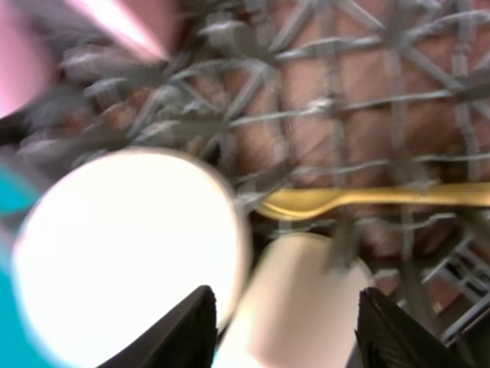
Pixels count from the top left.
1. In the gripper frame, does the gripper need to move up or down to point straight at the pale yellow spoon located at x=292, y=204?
down
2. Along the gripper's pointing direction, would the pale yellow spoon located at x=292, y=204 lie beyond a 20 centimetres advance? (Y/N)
N
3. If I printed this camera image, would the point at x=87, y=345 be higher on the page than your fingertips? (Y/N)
N
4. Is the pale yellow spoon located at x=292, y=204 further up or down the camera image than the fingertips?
up
